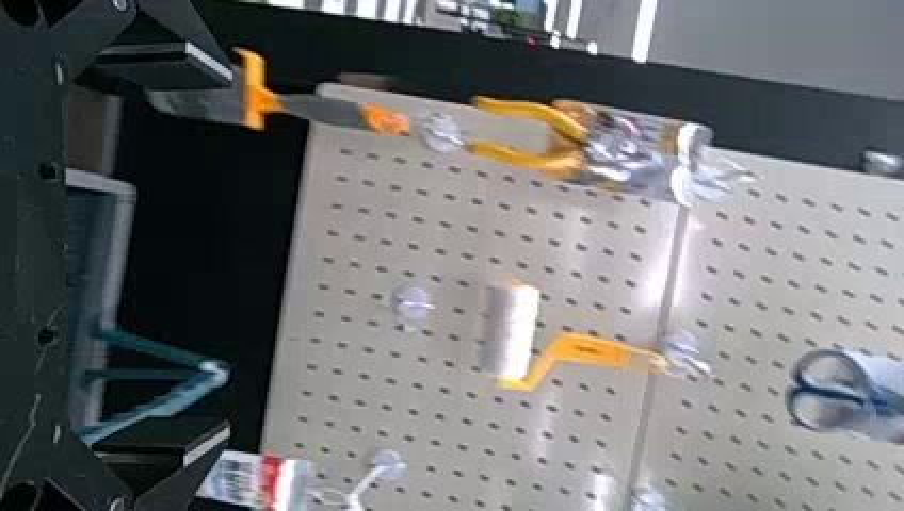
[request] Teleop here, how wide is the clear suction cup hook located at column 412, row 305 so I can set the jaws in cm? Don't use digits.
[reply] four centimetres
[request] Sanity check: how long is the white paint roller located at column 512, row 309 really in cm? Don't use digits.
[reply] eight centimetres
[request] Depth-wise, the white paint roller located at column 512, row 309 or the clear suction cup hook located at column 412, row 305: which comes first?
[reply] the white paint roller
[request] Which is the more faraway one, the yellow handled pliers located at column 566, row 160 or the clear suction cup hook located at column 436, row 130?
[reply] the clear suction cup hook
